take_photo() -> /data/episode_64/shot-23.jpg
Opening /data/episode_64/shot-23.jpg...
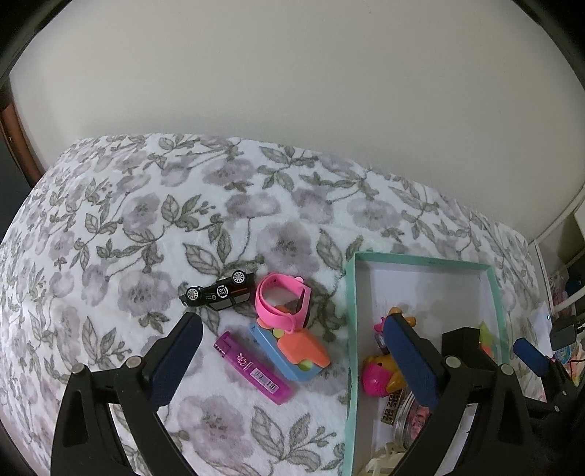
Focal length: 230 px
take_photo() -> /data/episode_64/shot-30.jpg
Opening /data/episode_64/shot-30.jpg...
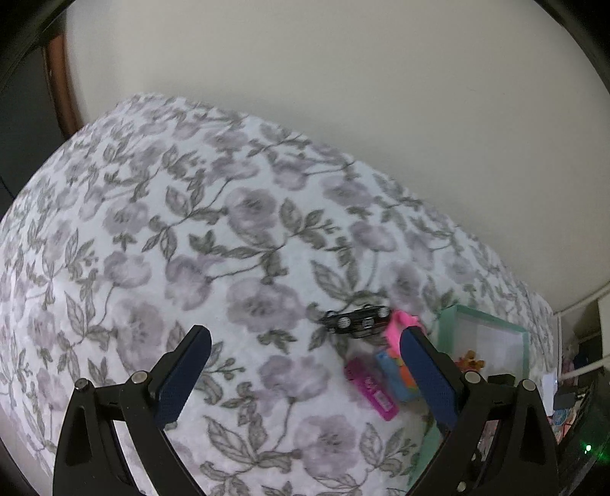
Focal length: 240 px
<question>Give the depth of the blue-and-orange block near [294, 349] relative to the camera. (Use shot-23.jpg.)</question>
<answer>approximately 17.3 cm</answer>
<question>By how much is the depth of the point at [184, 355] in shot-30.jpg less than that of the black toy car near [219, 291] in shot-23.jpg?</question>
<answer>10.2 cm</answer>
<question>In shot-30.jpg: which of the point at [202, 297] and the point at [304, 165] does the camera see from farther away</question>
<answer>the point at [304, 165]</answer>
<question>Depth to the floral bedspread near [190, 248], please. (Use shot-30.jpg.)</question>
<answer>approximately 23.3 cm</answer>
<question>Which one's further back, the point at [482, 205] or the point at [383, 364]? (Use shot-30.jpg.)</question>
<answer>the point at [482, 205]</answer>
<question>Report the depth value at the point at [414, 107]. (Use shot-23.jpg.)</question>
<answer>approximately 25.0 cm</answer>
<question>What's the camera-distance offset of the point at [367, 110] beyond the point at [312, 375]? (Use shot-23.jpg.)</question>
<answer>approximately 11.5 cm</answer>
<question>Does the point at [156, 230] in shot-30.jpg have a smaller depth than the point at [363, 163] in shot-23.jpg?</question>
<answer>yes</answer>
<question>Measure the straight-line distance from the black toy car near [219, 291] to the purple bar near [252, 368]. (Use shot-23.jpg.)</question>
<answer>approximately 7.3 cm</answer>
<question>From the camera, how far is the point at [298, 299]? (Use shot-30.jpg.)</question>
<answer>approximately 23.6 cm</answer>
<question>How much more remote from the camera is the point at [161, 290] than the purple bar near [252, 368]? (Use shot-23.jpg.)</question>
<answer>approximately 3.6 cm</answer>
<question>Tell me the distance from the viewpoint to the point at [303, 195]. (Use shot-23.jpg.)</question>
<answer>approximately 28.6 cm</answer>
